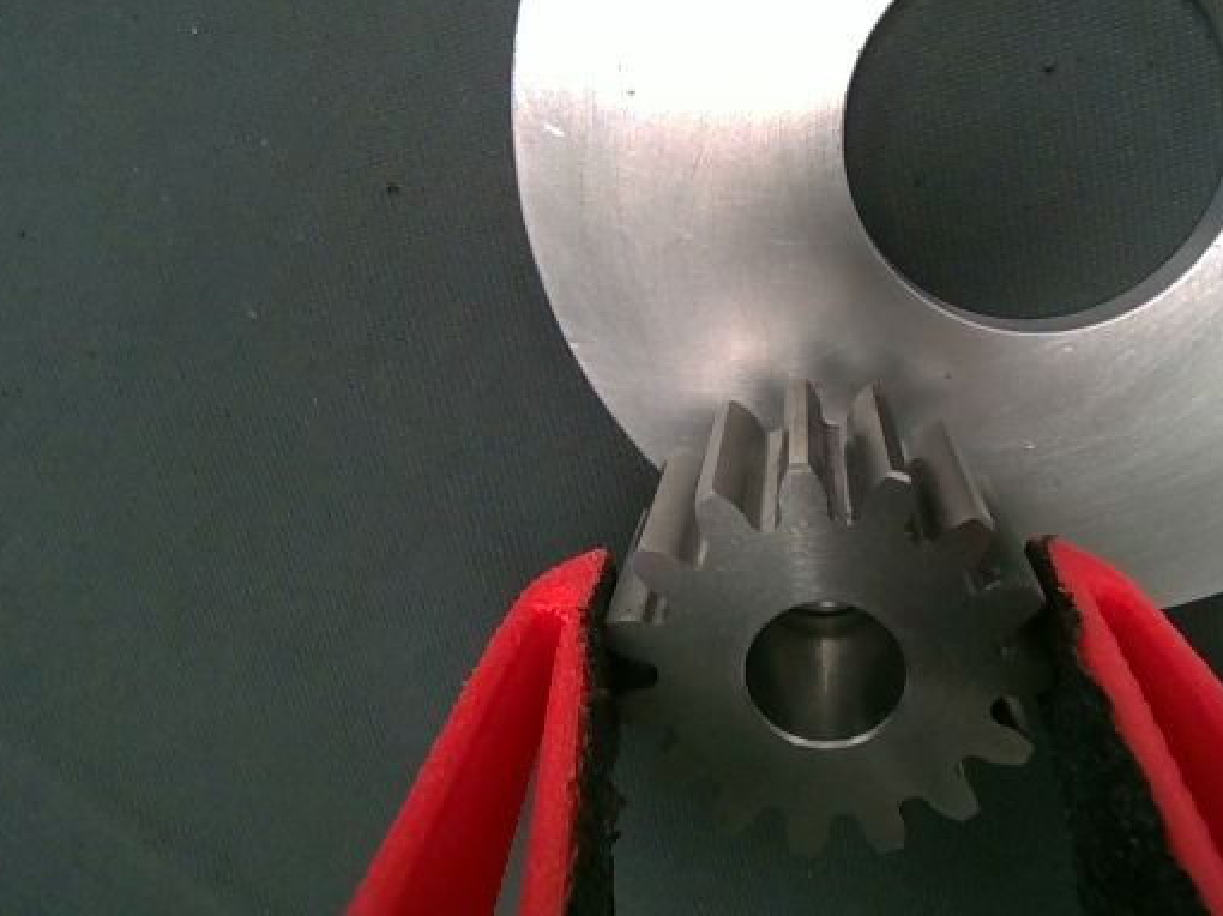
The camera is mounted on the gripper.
[request] Give me the width of the planetary gear, please. Give it in m. Leave out the unit.
[reply] 0.038
[request] Please report the distance between the lens and the disc. Give it in m. Leave out the unit.
[reply] 0.122
[request] What is the true 3D distance from the disc to the planetary gear? Give it in m. Leave out the unit.
[reply] 0.055
[request] For this image, determine the depth of the planetary gear. Give it in m. Leave out the unit.
[reply] 0.093
